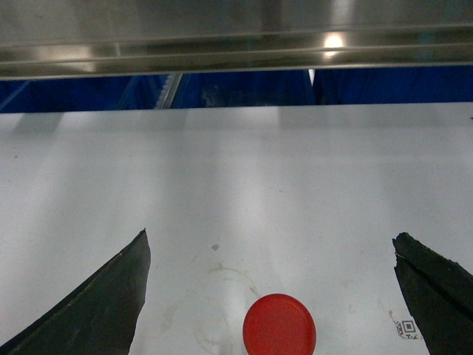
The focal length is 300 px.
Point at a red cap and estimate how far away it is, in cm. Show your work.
Pixel: (279, 324)
Edge pixels: (243, 324), (314, 324)
Span in pixels = 314 − 243 = 71 px
Physical span ≈ 3.6 cm
Distance = focal length × physical span / span in pixels = 300 × 3.6 / 71 = 15.2 cm
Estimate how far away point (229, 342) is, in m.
0.215
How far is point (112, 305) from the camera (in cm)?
7.7
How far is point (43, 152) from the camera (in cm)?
33.1
